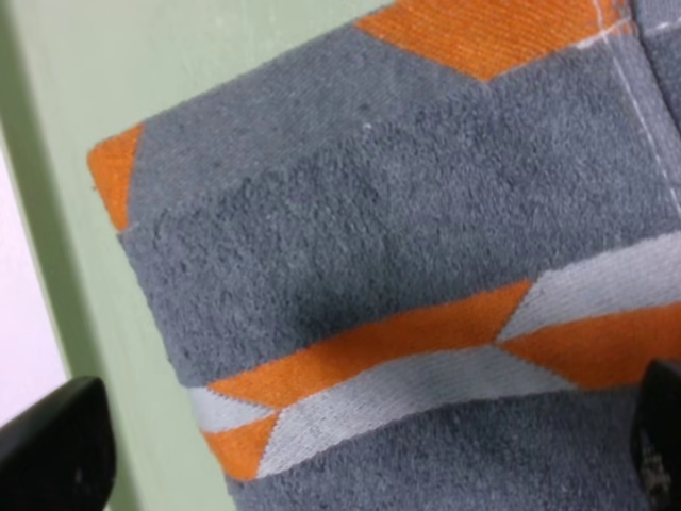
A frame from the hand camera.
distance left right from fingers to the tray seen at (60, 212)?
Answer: left: 10.5 centimetres
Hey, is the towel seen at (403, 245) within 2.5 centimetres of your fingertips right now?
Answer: no
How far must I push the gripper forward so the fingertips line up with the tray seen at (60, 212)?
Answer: 11.8 centimetres
